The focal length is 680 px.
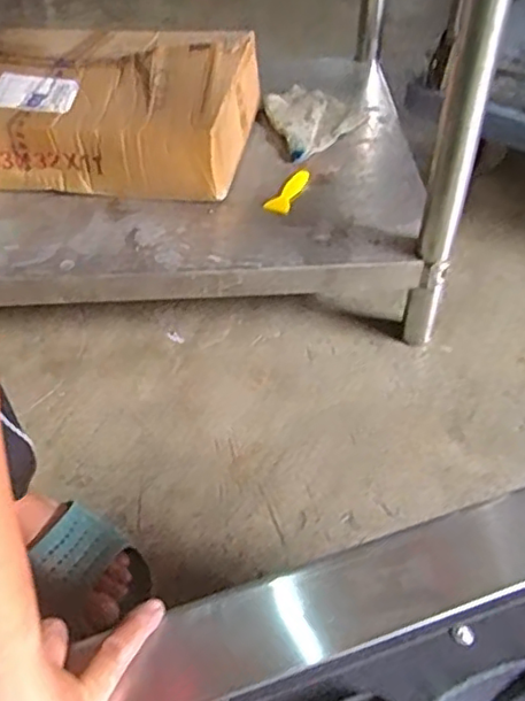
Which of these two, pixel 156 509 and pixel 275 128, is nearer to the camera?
pixel 156 509

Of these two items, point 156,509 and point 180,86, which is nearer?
point 156,509

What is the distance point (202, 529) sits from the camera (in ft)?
2.687

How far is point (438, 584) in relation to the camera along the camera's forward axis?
0.436m

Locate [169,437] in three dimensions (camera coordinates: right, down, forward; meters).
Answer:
(-0.128, 0.119, 0.931)

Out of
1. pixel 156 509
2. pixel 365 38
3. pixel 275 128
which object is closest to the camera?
pixel 156 509

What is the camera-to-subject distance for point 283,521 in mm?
830

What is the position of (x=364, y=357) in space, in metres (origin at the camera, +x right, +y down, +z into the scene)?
(0.152, 0.012, 1.034)

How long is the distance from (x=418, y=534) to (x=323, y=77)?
1224 millimetres

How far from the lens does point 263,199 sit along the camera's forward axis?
106.0cm

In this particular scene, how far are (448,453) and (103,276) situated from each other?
0.516 meters

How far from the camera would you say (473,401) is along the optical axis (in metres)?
0.951

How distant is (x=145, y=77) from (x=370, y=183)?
1.241ft

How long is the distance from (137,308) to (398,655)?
2.649 feet

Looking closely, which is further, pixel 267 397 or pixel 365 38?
pixel 365 38

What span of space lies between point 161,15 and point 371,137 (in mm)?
1478

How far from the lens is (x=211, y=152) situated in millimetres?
1003

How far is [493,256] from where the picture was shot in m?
1.234

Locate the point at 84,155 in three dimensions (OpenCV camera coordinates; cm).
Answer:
(-26.8, -29.2, 104.0)

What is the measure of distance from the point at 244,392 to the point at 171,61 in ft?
1.668

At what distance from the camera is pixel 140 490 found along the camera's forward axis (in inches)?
34.04

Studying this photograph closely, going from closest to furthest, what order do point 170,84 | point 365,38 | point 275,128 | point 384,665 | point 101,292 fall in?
point 384,665
point 101,292
point 170,84
point 275,128
point 365,38

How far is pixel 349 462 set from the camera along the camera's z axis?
89.7cm
